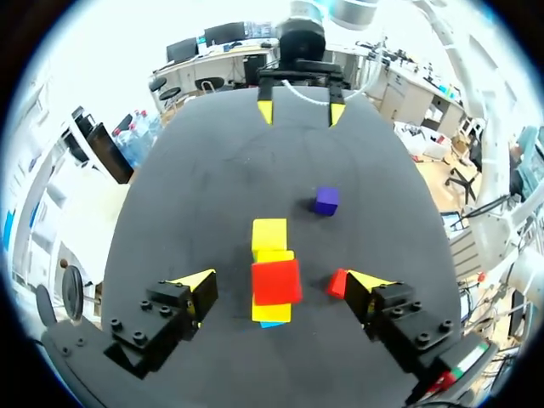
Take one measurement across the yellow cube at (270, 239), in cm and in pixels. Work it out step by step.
Physical size ≈ 3.1 cm
Endpoints: (252, 239), (286, 239)
Apparent size = 286 − 252 = 34 px
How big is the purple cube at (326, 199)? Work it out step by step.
Physical size ≈ 4.1 cm
Endpoints: (324, 214), (329, 187)
Apparent size = √((329 − 324)² + (214 − 187)²) = 27 px
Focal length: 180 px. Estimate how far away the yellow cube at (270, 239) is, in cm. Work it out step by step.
Depth = focal length × physical size / apparent size = 180 × 3.1 / 34 = 16.4 cm
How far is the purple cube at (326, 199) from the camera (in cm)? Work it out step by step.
Depth = focal length × physical size / apparent size = 180 × 4.1 / 27 = 27.3 cm
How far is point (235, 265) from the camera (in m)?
0.233
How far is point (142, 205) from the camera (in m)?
0.288
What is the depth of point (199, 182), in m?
0.312
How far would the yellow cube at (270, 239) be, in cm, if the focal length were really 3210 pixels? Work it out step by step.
Depth = focal length × physical size / apparent size = 3210 × 3.1 / 34 = 292.7 cm
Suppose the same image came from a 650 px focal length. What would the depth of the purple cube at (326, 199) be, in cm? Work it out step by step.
Depth = focal length × physical size / apparent size = 650 × 4.1 / 27 = 98.7 cm
